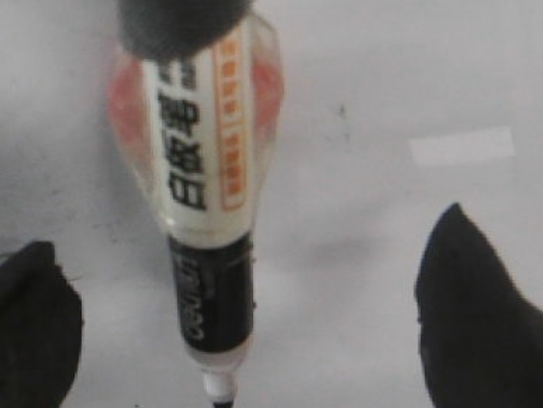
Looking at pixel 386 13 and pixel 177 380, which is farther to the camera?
pixel 177 380

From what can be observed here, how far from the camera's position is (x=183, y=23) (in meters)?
0.086

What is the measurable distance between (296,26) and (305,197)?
0.131ft

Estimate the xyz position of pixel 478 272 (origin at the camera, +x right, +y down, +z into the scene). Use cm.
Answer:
(3.0, 1.0, 10.2)

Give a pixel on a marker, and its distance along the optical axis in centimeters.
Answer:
(206, 183), 10.5 centimeters

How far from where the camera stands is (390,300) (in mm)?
170

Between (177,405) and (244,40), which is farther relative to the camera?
(177,405)

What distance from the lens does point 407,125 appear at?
13.6 centimetres

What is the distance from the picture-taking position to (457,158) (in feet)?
0.469

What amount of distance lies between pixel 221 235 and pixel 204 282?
0.011 metres

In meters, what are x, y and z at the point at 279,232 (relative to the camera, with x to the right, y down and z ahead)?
(0.002, 0.006, 0.151)

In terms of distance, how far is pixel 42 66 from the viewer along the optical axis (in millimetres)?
118

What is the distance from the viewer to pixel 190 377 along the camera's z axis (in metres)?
0.180

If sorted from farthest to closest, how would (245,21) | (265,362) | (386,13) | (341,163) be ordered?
1. (265,362)
2. (341,163)
3. (386,13)
4. (245,21)

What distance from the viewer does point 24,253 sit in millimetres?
110

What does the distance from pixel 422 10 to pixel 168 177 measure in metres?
0.054

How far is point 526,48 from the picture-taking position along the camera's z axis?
12.8 centimetres

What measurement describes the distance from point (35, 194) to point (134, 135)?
3.5 cm
